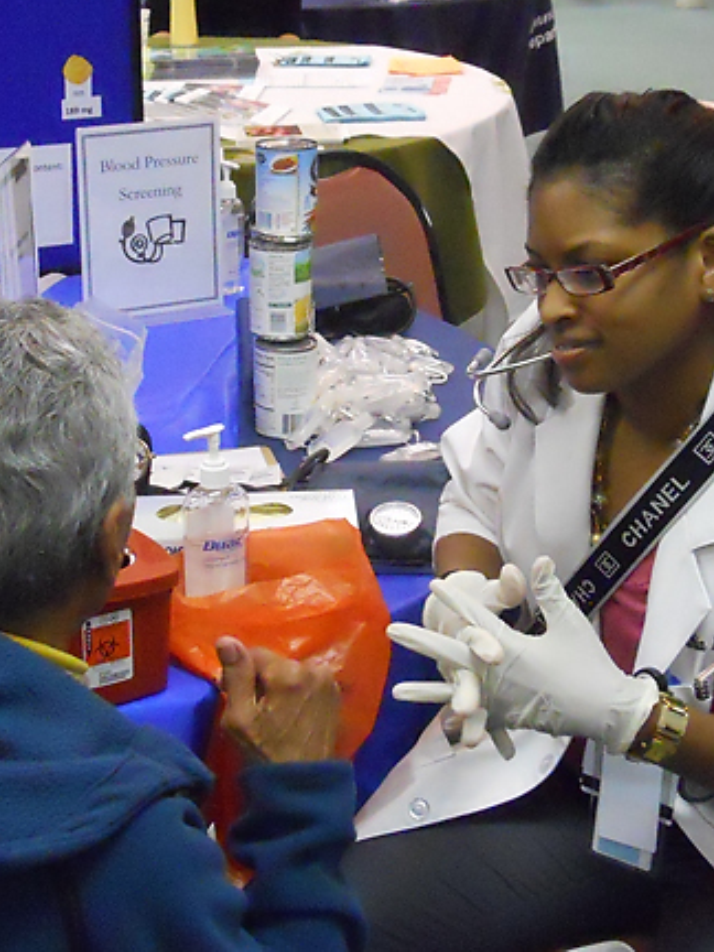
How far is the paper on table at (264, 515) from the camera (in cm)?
165.7
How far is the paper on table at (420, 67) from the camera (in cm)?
418.9
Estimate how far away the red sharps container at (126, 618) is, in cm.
135.2
